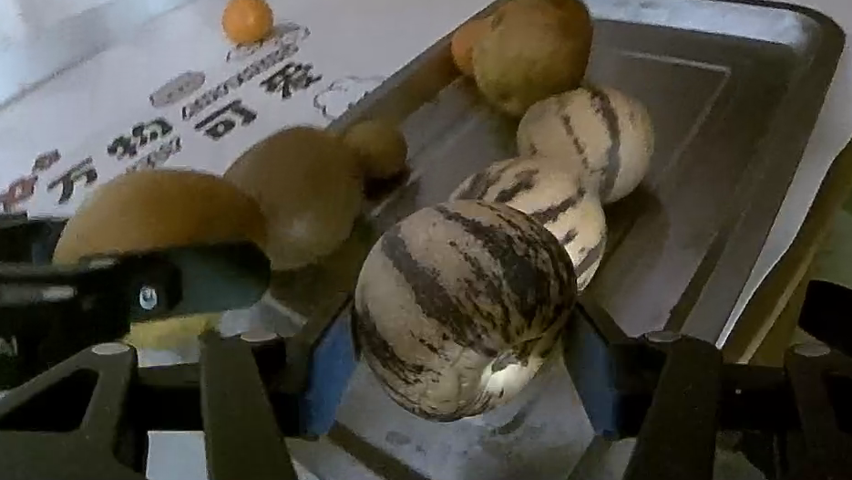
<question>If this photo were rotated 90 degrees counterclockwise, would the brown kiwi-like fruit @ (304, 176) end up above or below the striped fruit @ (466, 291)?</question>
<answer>below</answer>
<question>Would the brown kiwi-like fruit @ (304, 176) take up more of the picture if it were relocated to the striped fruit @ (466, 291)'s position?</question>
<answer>yes</answer>
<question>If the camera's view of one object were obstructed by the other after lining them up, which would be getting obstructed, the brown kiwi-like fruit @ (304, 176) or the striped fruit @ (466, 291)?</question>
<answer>the brown kiwi-like fruit</answer>
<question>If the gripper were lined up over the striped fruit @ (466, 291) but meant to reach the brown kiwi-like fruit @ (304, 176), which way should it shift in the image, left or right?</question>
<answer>left</answer>
